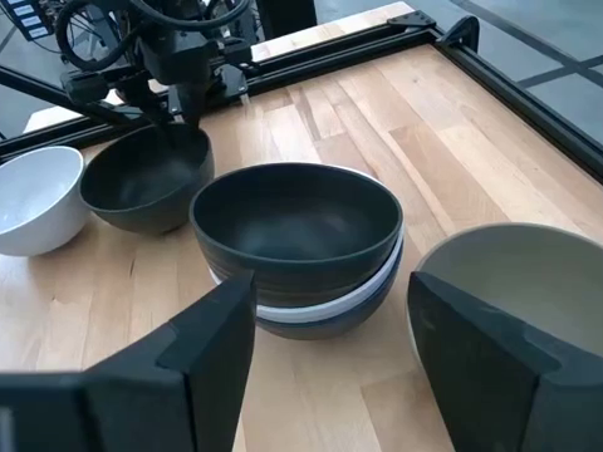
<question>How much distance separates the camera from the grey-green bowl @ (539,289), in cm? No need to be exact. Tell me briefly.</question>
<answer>Roughly 31 cm from the viewpoint.</answer>
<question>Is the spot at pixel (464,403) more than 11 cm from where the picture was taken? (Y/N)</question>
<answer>N</answer>
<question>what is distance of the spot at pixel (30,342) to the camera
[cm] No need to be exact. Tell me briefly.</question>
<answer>About 41 cm.</answer>
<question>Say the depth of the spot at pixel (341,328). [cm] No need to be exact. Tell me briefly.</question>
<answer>Close to 27 cm.</answer>
